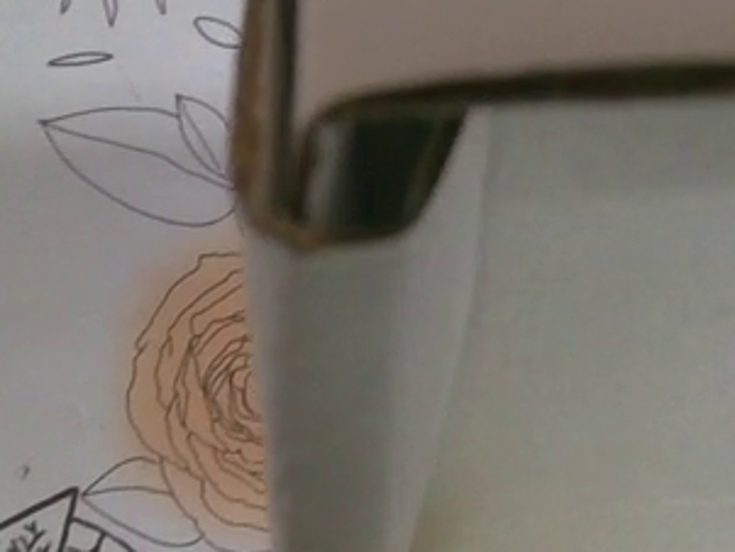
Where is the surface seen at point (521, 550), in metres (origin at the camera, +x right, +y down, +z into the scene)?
(0.020, 0.036, 0.122)

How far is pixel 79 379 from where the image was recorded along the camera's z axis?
0.117 m

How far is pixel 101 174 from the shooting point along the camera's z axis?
121 mm

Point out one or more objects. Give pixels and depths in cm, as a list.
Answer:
- paper box [716, 343]: 11.7 cm

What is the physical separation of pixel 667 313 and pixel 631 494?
0.081ft

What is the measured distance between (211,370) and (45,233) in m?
0.027

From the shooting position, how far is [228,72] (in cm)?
12.9

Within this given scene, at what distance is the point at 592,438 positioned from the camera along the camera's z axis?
118mm

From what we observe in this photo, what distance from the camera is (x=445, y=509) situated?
119 millimetres

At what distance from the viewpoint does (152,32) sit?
126 millimetres

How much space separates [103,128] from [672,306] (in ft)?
0.241

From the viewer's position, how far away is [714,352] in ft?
0.383

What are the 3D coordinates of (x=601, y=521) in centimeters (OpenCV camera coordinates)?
(3.0, 3.2, 12.2)

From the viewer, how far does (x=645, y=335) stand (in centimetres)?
11.5

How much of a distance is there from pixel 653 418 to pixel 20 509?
79 millimetres
